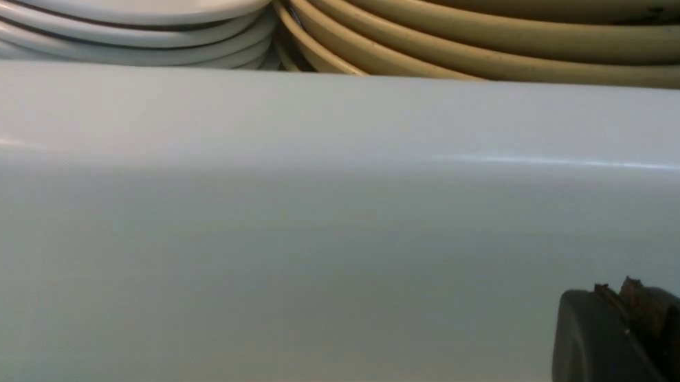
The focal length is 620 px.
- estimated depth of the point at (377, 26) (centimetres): 20.8
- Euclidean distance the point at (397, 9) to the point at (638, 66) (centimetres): 8.1
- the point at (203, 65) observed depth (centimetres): 23.9
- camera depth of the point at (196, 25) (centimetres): 23.4
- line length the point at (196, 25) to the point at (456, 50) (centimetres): 9.9
